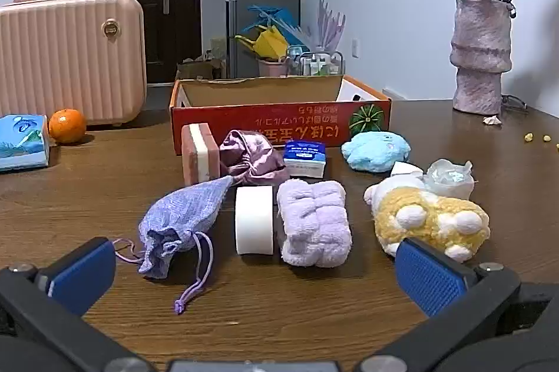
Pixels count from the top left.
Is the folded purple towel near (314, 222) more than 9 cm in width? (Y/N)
N

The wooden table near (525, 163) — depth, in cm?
I'd estimate 57.7 cm.

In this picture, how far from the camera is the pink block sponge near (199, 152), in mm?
About 445 mm from the camera.

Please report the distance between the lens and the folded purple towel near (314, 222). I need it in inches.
I'd estimate 13.5 in.

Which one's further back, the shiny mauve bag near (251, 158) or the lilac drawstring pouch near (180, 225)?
It would be the shiny mauve bag.

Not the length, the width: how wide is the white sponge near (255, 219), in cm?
That'd be about 3.2 cm.

